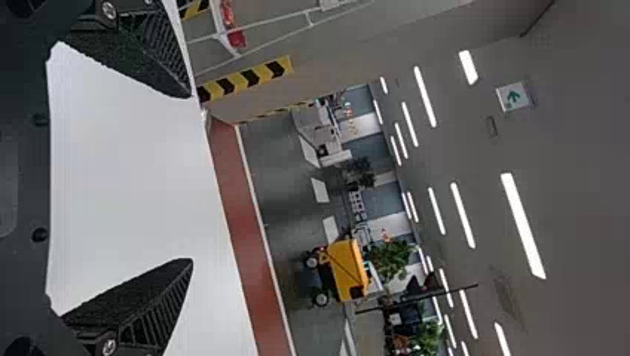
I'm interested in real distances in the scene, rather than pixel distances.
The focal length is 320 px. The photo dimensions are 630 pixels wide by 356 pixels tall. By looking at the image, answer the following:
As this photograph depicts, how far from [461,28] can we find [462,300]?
7593 millimetres

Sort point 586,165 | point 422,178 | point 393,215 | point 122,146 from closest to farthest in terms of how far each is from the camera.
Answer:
point 122,146
point 586,165
point 422,178
point 393,215

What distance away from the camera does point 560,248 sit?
3.10m

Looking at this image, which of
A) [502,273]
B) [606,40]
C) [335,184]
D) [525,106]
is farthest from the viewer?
[335,184]

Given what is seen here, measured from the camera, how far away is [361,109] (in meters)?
13.33

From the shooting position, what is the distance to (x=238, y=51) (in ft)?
7.22

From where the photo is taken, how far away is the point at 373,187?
571.28 inches

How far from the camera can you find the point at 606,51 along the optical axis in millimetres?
1961

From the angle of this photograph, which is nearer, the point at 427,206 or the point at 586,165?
the point at 586,165

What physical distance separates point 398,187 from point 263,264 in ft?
40.17

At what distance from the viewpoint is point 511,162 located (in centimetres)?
361.7

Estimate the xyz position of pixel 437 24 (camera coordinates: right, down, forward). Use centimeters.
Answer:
(80.8, -104.7, 220.1)

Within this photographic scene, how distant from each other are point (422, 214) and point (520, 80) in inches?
342.20

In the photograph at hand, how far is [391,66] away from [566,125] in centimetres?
145.0

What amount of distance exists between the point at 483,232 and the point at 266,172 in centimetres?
378.6

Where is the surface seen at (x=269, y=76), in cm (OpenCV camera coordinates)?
(-35.4, -70.8, 227.2)

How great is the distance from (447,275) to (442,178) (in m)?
3.86

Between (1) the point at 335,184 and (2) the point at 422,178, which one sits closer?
(2) the point at 422,178

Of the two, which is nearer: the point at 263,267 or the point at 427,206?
the point at 263,267

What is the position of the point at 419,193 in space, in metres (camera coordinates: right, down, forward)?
(3.235, 0.551, 10.446)

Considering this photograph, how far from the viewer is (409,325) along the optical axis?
38.703 feet

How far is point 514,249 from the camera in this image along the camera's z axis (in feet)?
13.99

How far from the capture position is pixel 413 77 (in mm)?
7050
